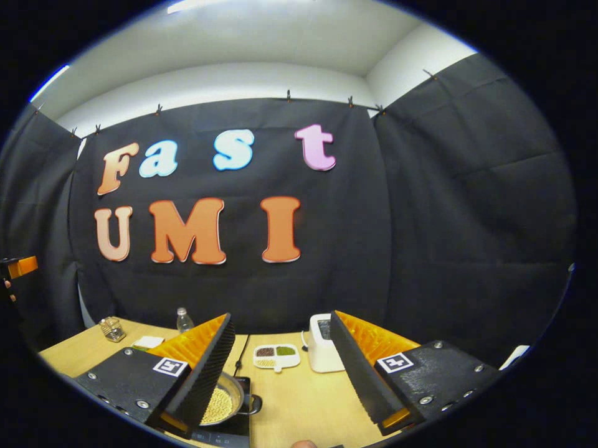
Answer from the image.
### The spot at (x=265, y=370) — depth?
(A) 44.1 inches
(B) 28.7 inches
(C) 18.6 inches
(C) 18.6 inches

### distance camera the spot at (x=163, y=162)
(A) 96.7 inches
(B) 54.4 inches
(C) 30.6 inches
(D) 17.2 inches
(C) 30.6 inches

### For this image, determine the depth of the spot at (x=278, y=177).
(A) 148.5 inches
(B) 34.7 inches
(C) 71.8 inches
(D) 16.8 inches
(B) 34.7 inches

